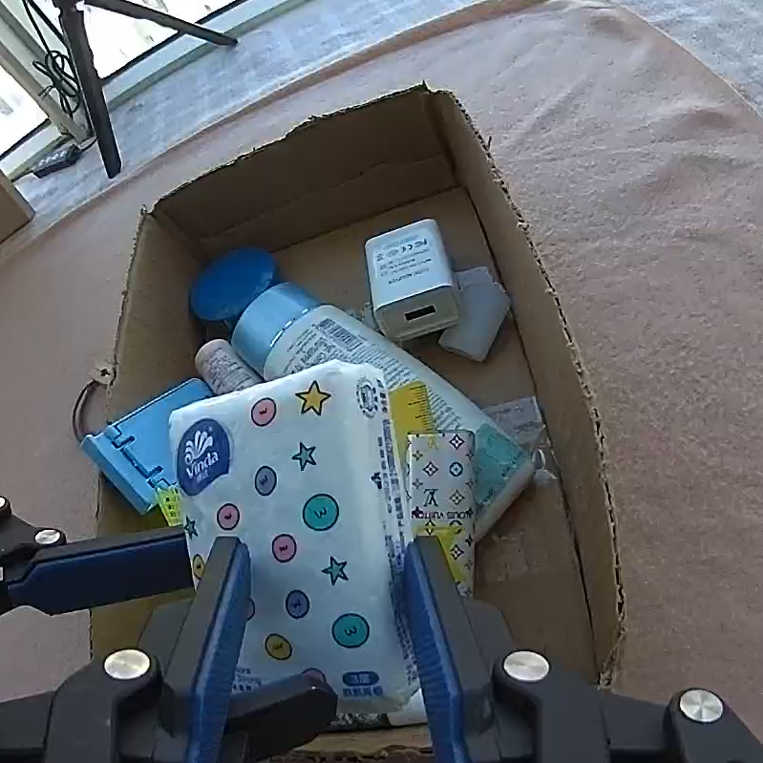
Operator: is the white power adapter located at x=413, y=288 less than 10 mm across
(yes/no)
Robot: no
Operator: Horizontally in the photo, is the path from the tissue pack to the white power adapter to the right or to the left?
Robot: right
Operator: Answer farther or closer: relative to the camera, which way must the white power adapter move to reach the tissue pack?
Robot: closer
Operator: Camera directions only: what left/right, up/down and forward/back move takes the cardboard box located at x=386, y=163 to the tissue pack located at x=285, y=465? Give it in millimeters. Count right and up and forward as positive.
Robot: -40, -135, -150
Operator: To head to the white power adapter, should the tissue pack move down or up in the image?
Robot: up
